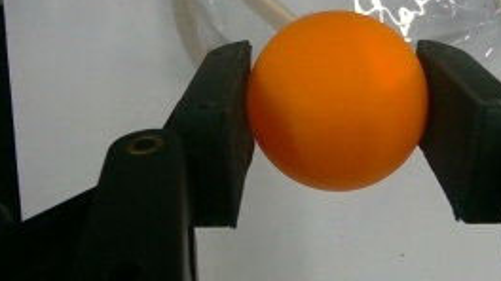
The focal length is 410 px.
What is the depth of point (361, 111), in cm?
8.7
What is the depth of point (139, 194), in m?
0.061
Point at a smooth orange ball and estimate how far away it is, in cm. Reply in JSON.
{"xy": [336, 101], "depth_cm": 8.7}
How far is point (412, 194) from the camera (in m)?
0.318
